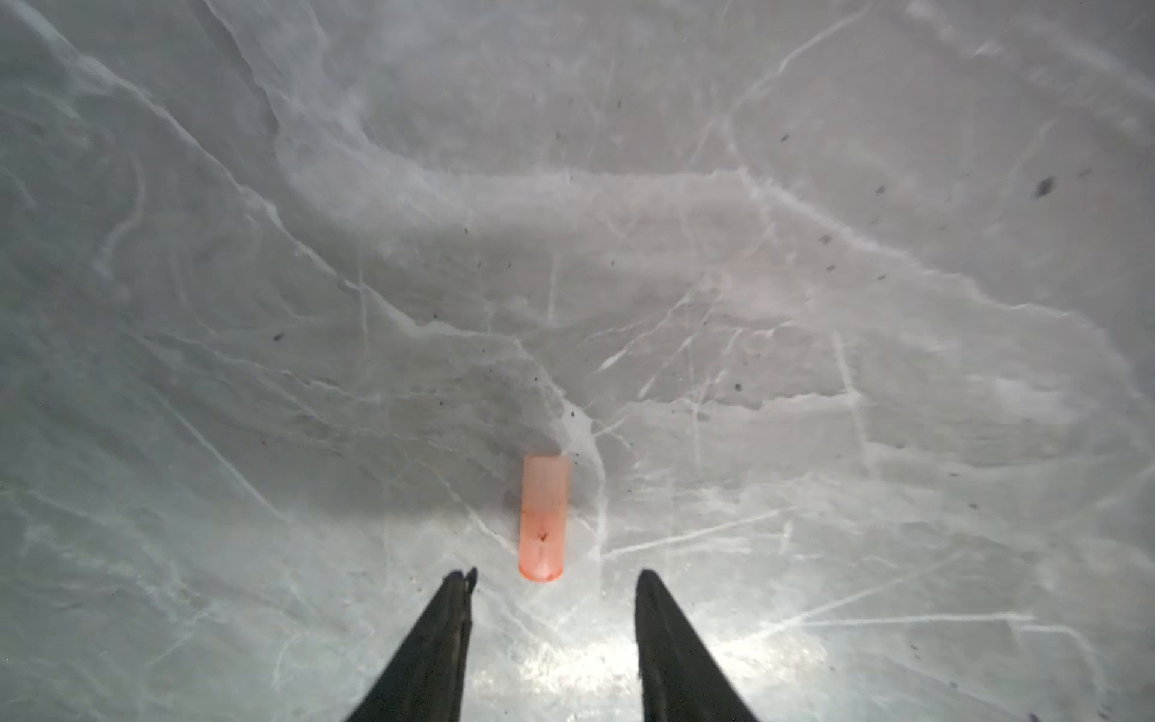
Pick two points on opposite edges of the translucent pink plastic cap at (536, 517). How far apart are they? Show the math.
Real size ~ 1.5 cm
Endpoints: (520, 517), (567, 519)
Apparent size = sqrt((567 - 520)**2 + (519 - 517)**2) = 47 px
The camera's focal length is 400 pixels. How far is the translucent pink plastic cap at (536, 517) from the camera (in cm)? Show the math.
Distance = focal length * real size / apparent size = 400 * 1.5 / 47 = 12.8 cm
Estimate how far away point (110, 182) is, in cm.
14.5
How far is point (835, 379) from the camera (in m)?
0.147
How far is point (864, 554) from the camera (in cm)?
14.5
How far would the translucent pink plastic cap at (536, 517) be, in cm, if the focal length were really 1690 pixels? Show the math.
Distance = focal length * real size / apparent size = 1690 * 1.5 / 47 = 53.9 cm
